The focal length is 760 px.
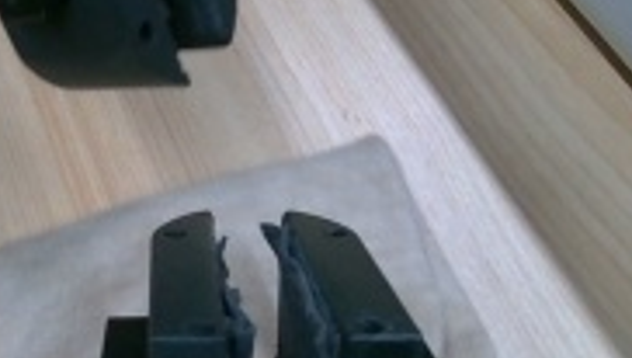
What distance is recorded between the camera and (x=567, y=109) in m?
0.20

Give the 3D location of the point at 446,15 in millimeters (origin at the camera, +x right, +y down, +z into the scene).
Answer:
(33, -42, 208)

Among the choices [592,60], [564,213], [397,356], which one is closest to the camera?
[397,356]

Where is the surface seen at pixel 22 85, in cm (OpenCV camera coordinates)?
(-7.4, -2.4, 18.3)

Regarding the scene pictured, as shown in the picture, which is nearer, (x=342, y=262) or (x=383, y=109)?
(x=342, y=262)

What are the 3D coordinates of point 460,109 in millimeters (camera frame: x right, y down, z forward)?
(34, -17, 193)

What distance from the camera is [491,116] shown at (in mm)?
193

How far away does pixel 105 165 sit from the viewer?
17.5 centimetres

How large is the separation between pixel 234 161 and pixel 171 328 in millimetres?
116

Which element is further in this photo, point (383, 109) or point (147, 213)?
point (383, 109)

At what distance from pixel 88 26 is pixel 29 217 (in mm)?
83

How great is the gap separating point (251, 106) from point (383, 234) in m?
0.05

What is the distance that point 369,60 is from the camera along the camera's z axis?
0.20m

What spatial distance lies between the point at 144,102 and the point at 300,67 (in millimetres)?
40

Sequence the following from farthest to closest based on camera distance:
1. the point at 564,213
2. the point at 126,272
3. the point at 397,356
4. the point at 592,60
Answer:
1. the point at 592,60
2. the point at 564,213
3. the point at 126,272
4. the point at 397,356

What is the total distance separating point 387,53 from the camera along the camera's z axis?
200mm

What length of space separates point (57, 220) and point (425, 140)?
8.9cm

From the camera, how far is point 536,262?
0.17 m

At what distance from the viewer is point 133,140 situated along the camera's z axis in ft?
0.59

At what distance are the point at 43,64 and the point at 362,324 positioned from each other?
0.07 metres

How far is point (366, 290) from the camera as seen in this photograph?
0.07 m

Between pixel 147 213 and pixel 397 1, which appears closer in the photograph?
pixel 147 213

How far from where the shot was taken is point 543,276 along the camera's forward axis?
17.4 cm
